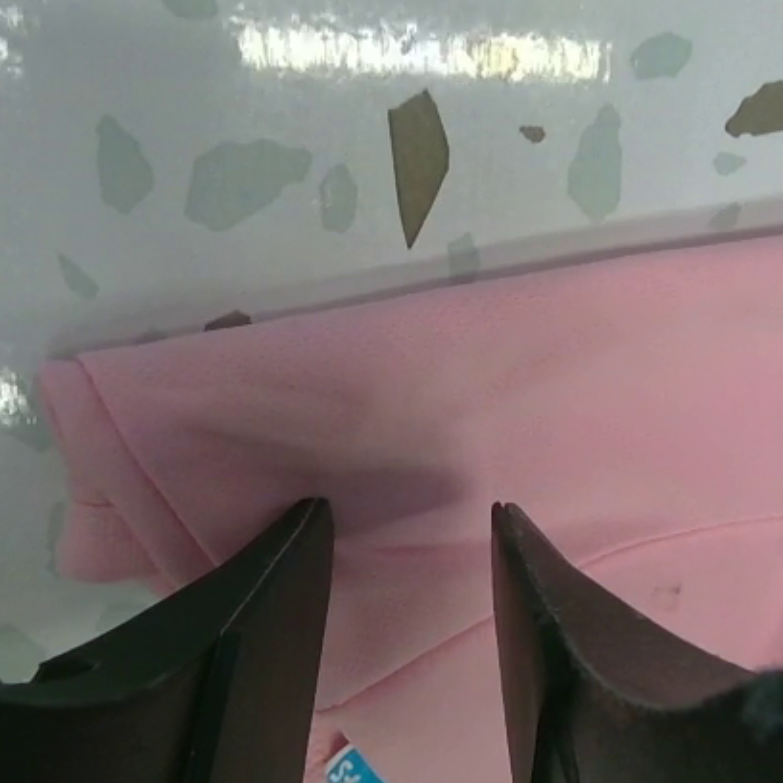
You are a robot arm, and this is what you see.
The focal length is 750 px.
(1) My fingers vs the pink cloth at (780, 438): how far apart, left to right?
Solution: Right by 9.0 cm.
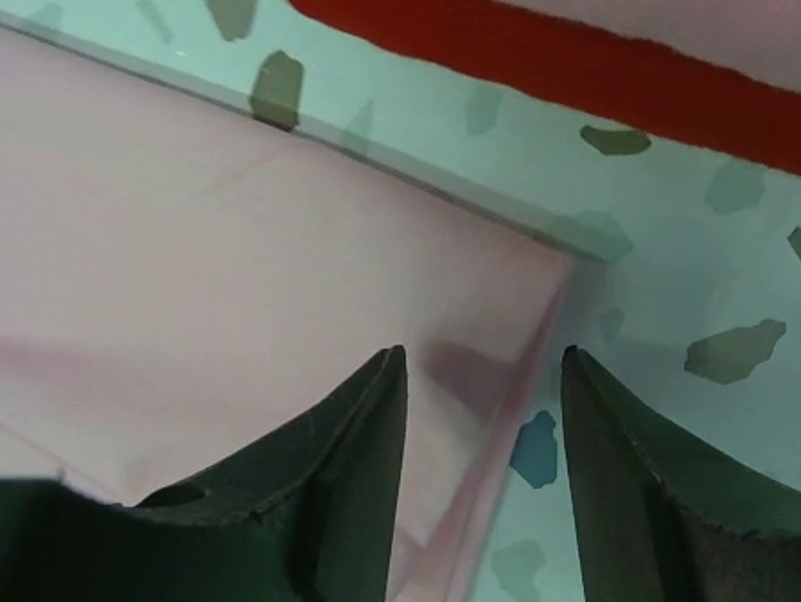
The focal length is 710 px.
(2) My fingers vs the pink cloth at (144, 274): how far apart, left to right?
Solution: Left by 8.6 cm.
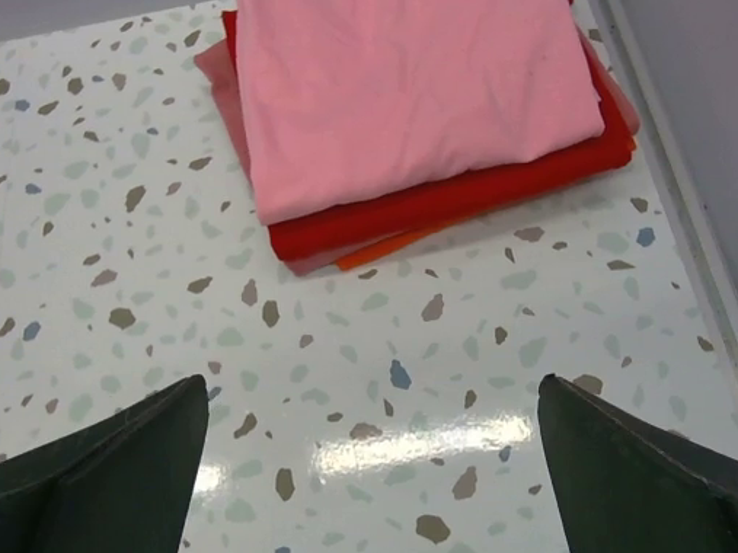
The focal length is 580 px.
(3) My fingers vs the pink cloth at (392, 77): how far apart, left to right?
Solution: Right by 1.1 cm.
